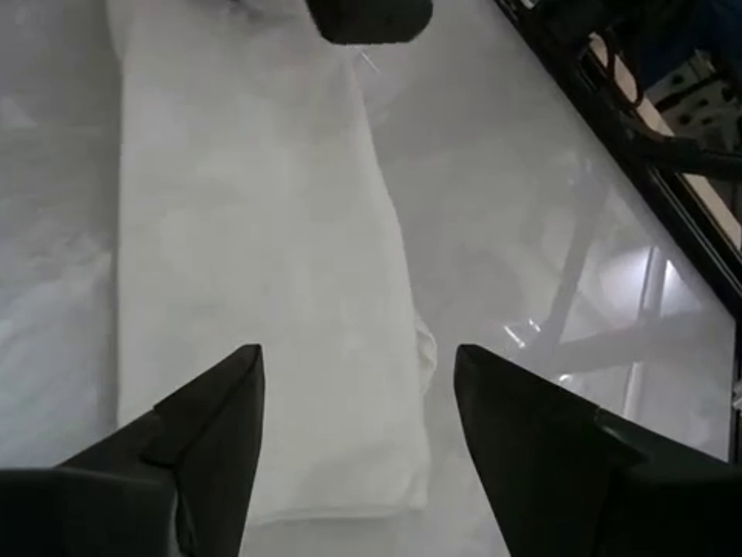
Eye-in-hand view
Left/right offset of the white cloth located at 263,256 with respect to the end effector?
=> Left: 3 centimetres.
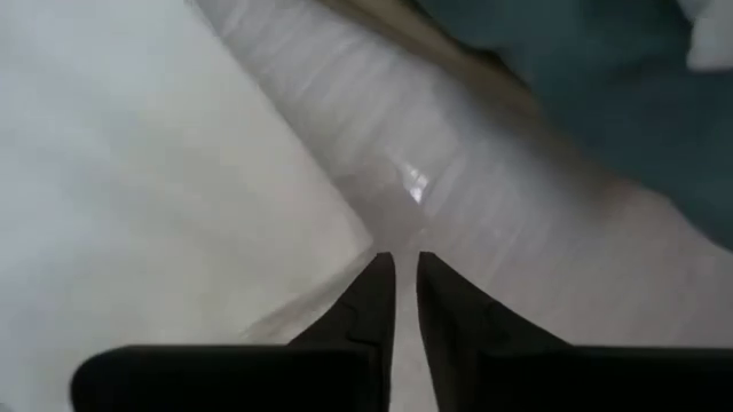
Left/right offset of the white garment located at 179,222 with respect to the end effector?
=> Left: 9 centimetres.
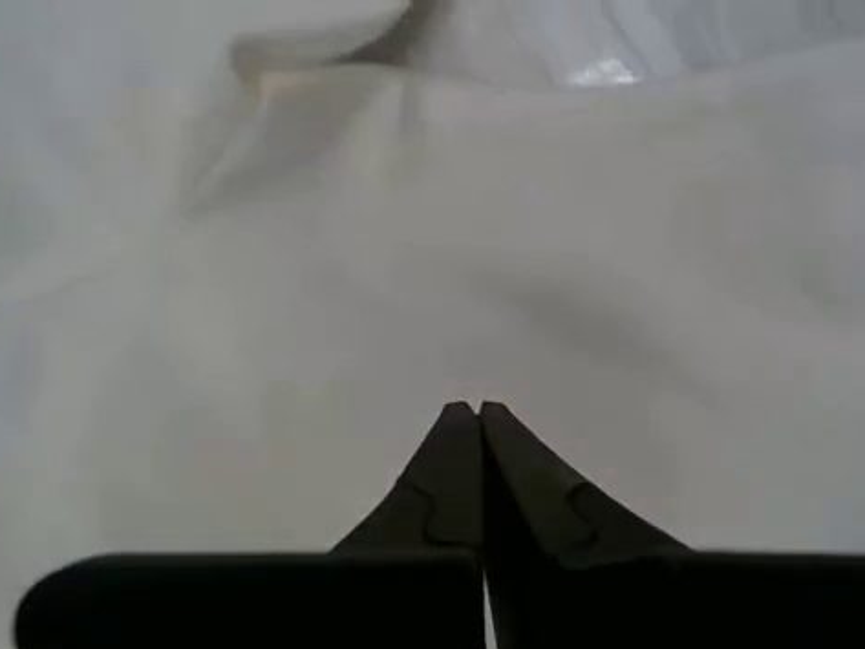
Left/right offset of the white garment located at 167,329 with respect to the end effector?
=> Left: 9 centimetres.
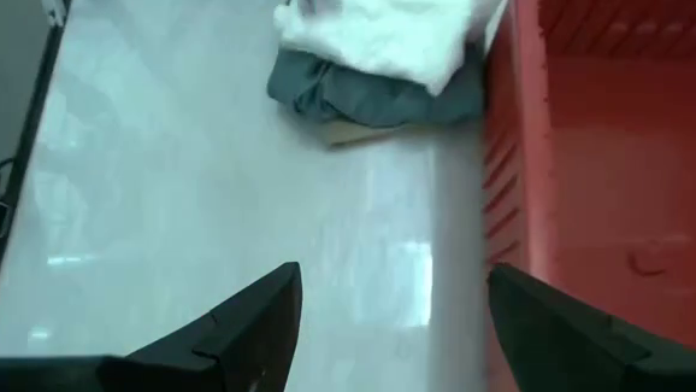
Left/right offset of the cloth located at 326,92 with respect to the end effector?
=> Left: 5 centimetres.
